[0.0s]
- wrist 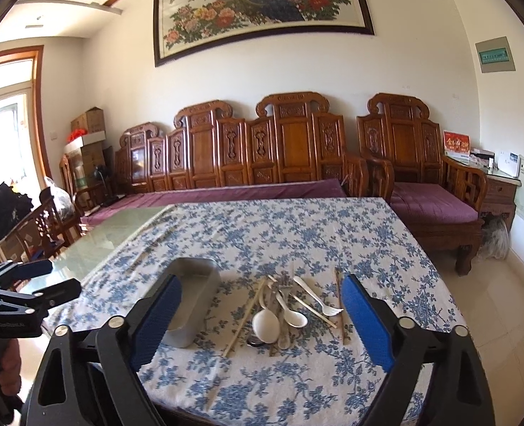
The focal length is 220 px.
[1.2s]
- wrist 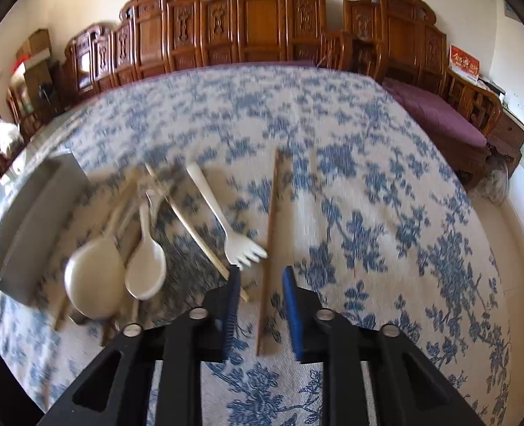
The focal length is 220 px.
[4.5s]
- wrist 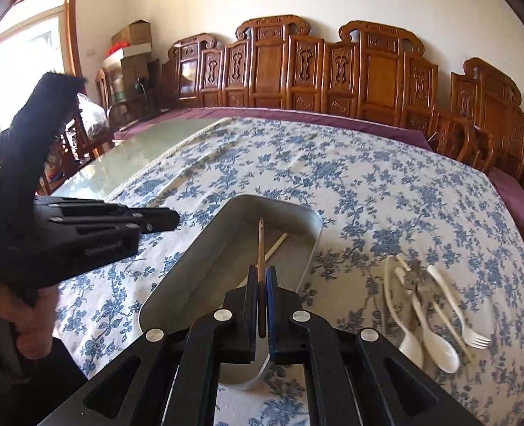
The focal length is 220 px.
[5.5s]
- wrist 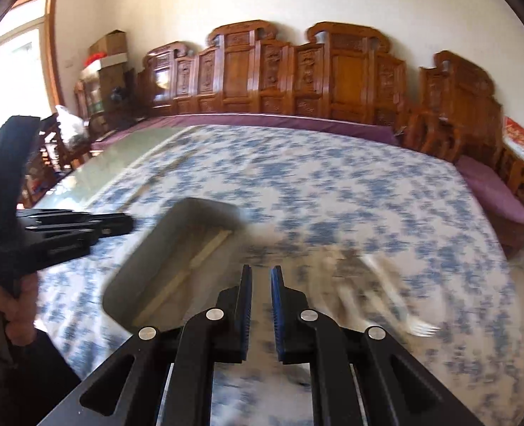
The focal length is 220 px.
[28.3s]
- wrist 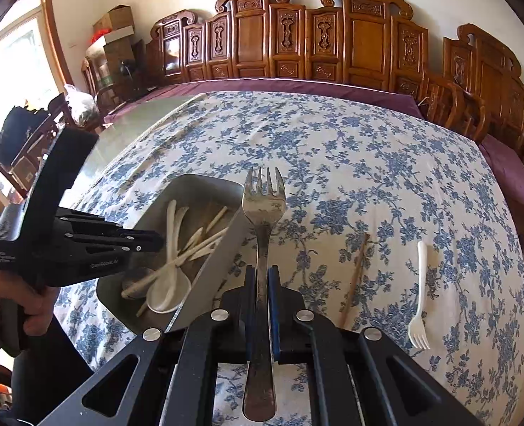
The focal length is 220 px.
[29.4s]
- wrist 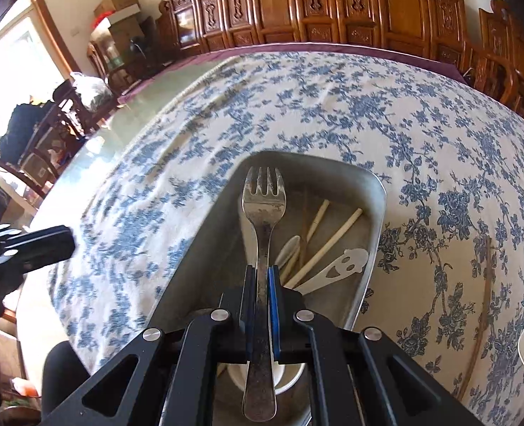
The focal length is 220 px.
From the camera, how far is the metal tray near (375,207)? Approx. 15.9 centimeters.
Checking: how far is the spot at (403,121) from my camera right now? Approx. 25.3 centimeters.
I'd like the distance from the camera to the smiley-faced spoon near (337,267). Approx. 15.4 centimeters.
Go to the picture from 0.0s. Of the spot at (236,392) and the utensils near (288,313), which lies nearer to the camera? The spot at (236,392).
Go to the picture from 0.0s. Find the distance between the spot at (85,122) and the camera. Approx. 155.6 centimeters.
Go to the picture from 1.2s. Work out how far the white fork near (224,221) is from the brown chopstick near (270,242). Approx. 4.2 centimeters.
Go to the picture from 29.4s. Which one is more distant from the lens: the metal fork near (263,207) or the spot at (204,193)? The spot at (204,193).
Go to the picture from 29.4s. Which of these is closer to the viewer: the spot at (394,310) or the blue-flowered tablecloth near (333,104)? The spot at (394,310).
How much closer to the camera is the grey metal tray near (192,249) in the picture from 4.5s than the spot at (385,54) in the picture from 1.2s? 25.9 centimeters.
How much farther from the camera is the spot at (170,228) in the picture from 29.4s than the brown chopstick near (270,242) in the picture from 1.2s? 6.5 centimeters.
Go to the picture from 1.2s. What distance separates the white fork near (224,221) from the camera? Approx. 18.0 centimeters.
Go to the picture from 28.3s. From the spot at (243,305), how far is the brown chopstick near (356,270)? Approx. 19.2 centimeters.
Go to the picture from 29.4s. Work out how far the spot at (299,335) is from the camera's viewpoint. Approx. 7.1 centimeters.
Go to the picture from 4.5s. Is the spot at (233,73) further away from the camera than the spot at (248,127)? Yep.
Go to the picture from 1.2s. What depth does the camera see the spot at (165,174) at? Approx. 23.4 centimeters.
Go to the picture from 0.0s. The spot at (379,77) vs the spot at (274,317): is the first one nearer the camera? Nope.
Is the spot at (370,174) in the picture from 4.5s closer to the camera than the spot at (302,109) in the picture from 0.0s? Yep.
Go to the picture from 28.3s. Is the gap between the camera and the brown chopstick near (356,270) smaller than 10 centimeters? Nope.
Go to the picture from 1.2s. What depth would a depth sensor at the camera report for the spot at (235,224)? Approx. 18.5 centimeters.
